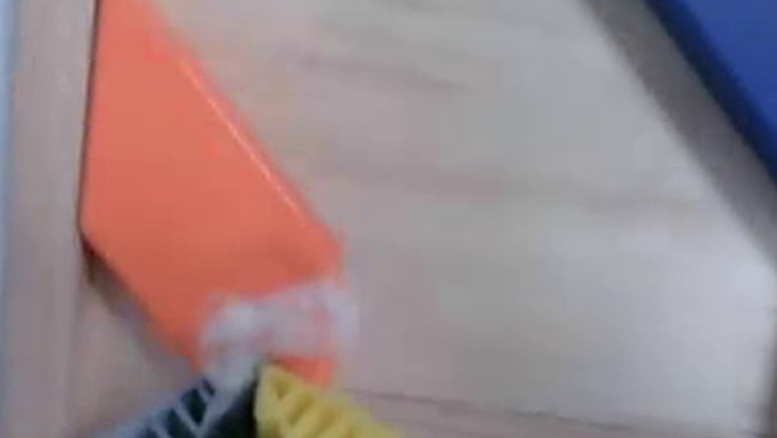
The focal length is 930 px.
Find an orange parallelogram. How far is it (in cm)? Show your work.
Location: (186, 214)
Opposite edges: (80, 229), (233, 111)
Size in pixels = √((233 − 80)² + (229 − 111)²) = 193 px
Physical size ≈ 2.6 cm
Distance = focal length × physical size ÷ size in pixels = 930 × 2.6 ÷ 193 = 12.5 cm
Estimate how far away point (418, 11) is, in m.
0.122
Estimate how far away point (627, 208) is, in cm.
12.5
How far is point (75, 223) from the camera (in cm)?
12.7
